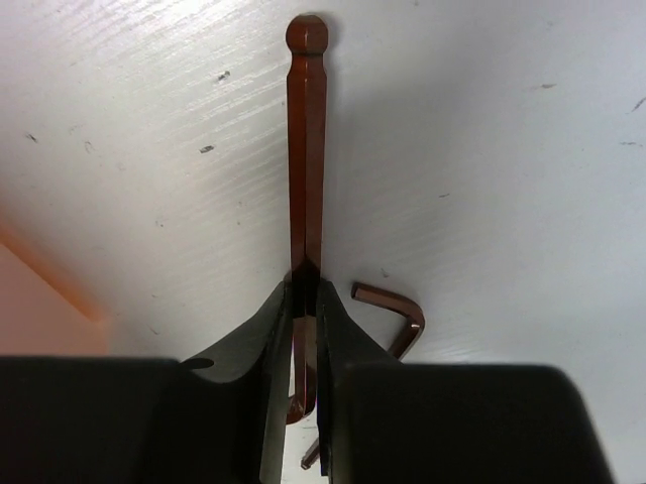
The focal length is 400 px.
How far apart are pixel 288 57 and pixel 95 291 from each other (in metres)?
0.115

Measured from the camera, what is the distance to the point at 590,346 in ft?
0.546

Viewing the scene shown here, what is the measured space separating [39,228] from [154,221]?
4.1 centimetres

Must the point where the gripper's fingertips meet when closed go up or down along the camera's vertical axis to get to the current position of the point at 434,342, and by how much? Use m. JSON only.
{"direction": "down", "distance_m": 0.023}

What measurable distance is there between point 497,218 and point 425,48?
0.194ft

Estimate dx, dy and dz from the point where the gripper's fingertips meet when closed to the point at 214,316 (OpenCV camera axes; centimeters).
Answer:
(-3.7, 1.1, 0.9)

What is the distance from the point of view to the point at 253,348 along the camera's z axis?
0.278ft

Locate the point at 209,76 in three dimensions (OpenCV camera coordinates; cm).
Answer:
(-3.0, -4.5, 10.3)

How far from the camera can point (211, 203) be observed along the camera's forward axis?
0.127 meters

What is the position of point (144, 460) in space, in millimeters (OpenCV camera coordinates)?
(-14, 17, 31)

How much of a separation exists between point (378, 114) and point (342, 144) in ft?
0.043

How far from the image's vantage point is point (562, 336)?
0.163 meters

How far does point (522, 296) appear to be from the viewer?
150mm

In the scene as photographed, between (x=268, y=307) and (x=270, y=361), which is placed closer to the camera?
(x=270, y=361)

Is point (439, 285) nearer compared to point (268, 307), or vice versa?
point (268, 307)

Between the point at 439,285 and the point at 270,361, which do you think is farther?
the point at 439,285

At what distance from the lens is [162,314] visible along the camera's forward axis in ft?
0.520

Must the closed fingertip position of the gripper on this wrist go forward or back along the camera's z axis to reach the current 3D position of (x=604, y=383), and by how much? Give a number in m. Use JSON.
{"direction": "forward", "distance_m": 0.033}

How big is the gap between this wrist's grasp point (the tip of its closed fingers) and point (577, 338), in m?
0.116

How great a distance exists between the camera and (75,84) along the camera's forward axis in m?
0.105

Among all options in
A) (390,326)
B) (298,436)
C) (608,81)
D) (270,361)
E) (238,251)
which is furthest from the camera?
(298,436)

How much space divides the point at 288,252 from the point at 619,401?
0.181 metres

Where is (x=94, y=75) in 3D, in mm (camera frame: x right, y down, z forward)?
(-61, -46, 103)

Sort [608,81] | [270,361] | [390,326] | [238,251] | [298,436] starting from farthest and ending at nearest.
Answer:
[298,436]
[390,326]
[238,251]
[608,81]
[270,361]

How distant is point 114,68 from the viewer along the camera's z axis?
102mm

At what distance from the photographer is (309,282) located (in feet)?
0.455
